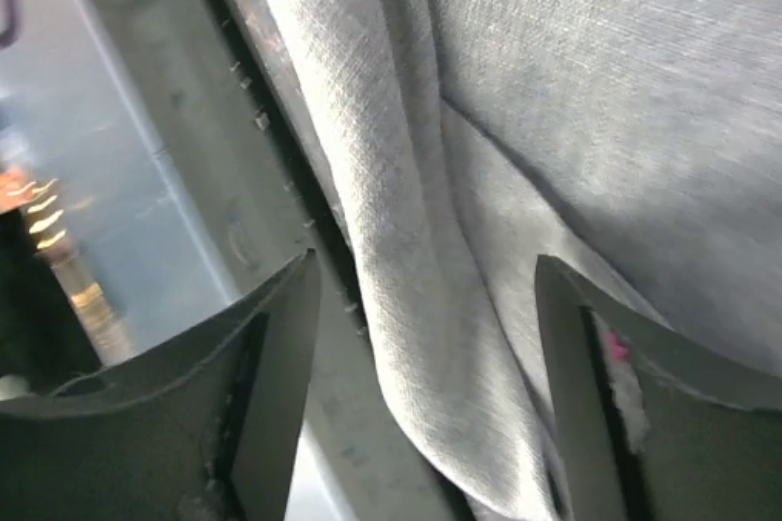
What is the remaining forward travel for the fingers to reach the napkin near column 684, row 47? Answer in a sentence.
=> Along where the gripper points, the separation between its tips and the napkin near column 684, row 47 is 2.1 centimetres.
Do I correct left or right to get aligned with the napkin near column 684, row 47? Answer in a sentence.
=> To line up with the napkin near column 684, row 47, the gripper must shift right.
